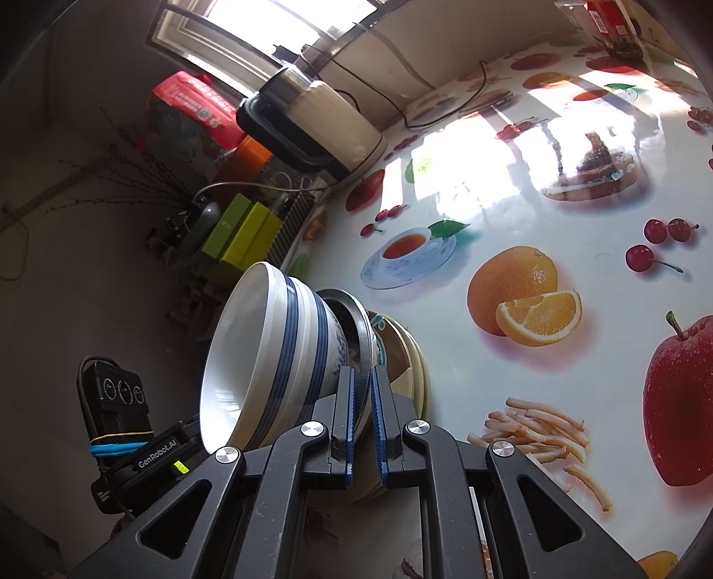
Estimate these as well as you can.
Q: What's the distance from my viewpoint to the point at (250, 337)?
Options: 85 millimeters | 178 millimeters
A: 178 millimeters
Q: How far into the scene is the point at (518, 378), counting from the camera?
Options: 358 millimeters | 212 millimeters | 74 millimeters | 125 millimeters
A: 125 millimeters
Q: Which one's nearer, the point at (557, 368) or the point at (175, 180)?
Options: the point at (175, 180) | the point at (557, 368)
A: the point at (557, 368)
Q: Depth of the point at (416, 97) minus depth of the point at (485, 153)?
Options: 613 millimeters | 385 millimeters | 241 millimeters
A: 241 millimeters
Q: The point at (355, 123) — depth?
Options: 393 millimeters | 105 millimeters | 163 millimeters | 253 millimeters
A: 393 millimeters
